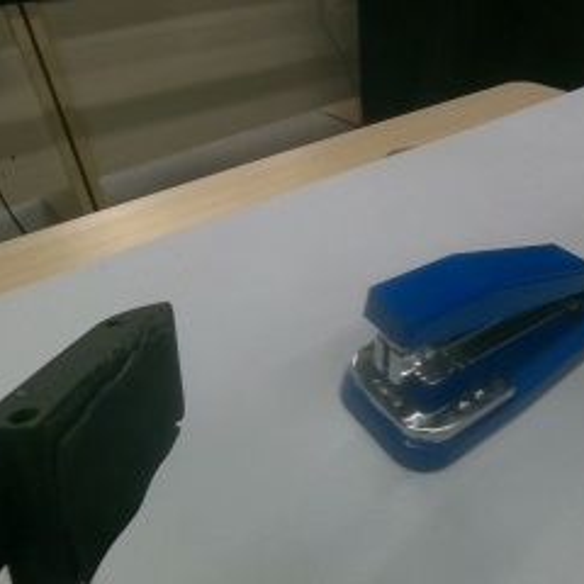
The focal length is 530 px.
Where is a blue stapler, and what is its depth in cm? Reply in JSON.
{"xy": [492, 319], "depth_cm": 19.5}
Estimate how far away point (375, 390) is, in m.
0.20
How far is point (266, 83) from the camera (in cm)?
154.3
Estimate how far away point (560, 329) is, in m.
0.23
